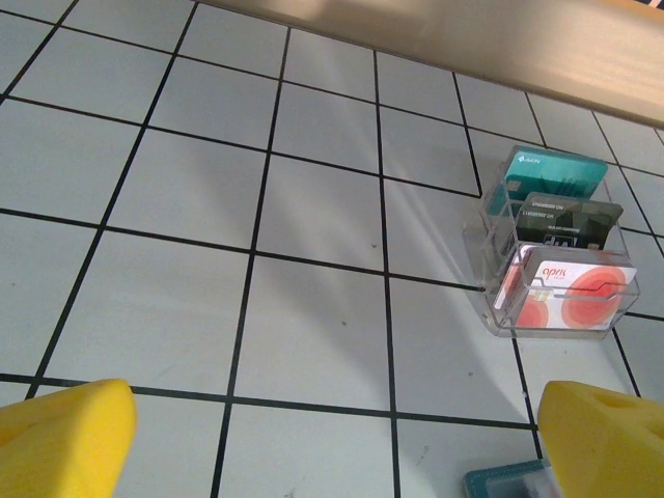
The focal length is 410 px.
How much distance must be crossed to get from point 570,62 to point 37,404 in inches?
24.75

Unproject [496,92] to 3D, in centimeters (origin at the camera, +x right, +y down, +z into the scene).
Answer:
(19.9, -19.0, 48.8)

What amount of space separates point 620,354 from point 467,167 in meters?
0.205

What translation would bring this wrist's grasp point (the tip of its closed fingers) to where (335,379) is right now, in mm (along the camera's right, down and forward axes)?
(2, 45, 160)

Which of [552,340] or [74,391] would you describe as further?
[552,340]

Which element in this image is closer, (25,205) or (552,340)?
(25,205)

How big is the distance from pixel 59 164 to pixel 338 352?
0.765 feet

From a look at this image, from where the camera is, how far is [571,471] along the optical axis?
0.269 feet

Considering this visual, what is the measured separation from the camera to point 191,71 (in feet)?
1.219

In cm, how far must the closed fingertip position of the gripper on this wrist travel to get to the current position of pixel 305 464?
15.5

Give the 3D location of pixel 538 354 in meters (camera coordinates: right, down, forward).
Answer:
(0.155, 0.076, 0.303)

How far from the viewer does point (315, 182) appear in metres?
0.338

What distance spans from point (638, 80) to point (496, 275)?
43.6cm

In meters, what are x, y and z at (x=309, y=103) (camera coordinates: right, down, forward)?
(-0.019, -0.141, 0.390)

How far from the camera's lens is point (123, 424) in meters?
0.091

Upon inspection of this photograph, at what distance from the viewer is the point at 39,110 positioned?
30.5cm

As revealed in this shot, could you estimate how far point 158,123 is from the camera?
0.328m

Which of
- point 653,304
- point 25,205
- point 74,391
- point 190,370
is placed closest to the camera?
point 74,391

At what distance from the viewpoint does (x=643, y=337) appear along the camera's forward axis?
33.9 centimetres

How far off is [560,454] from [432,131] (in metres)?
0.374

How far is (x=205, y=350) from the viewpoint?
0.798ft

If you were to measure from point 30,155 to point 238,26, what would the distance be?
0.817 ft

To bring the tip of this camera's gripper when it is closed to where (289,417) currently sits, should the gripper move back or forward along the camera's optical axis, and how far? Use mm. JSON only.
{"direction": "forward", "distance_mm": 142}

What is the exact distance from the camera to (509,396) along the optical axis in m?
0.278

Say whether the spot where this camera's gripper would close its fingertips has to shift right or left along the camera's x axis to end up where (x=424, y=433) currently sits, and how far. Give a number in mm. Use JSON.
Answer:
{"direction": "right", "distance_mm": 57}

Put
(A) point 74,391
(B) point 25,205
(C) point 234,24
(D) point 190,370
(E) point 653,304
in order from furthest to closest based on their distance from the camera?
(C) point 234,24
(E) point 653,304
(B) point 25,205
(D) point 190,370
(A) point 74,391

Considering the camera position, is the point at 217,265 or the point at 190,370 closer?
the point at 190,370
